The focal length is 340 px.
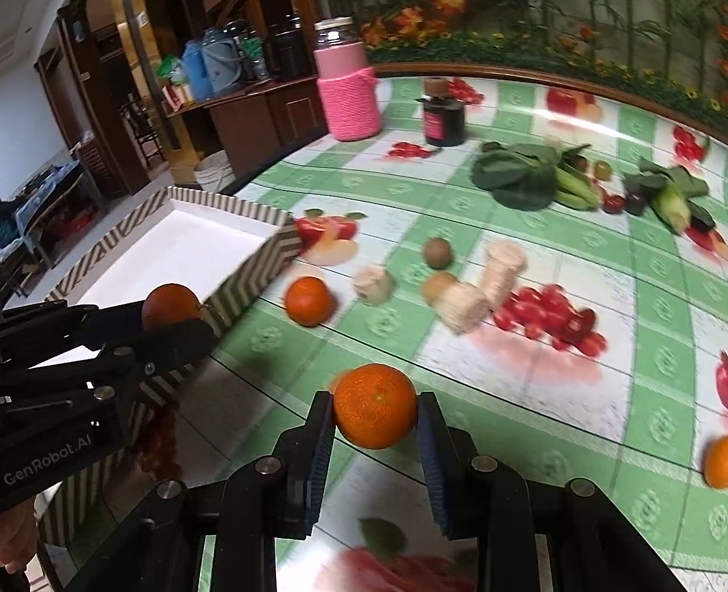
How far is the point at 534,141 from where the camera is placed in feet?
1.275

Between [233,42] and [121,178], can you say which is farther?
[121,178]

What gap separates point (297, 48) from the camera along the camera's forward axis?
1101mm

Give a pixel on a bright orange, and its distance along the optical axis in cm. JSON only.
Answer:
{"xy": [375, 405], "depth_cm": 10.4}

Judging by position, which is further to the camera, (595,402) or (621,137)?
(621,137)

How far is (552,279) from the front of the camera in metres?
0.216

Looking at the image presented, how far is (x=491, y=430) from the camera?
15.5 centimetres

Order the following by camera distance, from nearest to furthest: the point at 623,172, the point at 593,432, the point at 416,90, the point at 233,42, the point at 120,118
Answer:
1. the point at 593,432
2. the point at 623,172
3. the point at 416,90
4. the point at 233,42
5. the point at 120,118

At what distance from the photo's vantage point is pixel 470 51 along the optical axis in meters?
0.927

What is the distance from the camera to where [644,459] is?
11.9 centimetres

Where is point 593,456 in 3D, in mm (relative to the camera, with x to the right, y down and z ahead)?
(120, 82, 131)

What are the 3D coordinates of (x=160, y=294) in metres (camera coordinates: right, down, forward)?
(-0.095, -0.002, 0.136)

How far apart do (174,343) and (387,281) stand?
141mm

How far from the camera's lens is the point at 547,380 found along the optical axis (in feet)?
0.547

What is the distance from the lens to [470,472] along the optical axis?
0.071 m

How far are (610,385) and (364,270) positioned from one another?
0.177m

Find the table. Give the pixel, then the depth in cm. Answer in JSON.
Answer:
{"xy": [554, 404], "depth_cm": 15.6}

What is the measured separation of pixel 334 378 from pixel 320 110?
143.5 centimetres

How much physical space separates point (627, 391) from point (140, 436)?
0.316 metres
